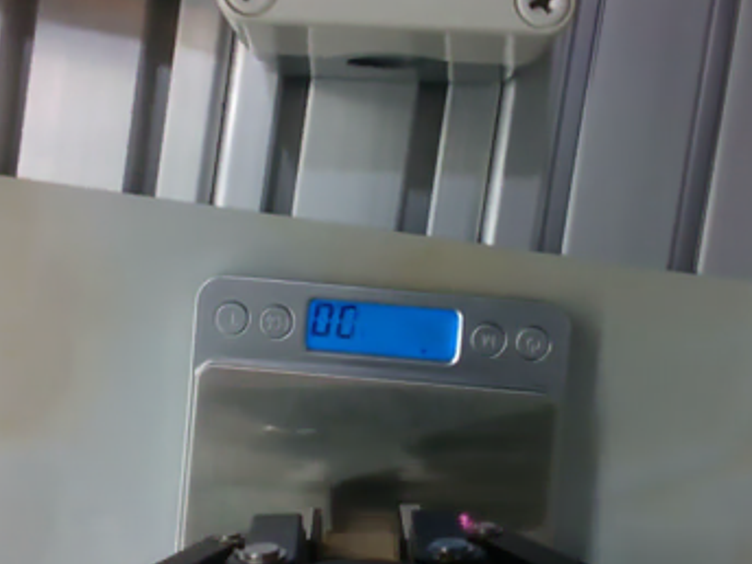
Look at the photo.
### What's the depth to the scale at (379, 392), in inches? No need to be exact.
The depth is 11 in.

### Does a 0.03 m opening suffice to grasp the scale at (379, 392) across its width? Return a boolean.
false

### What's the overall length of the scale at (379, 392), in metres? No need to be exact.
Best guess, 0.10 m.

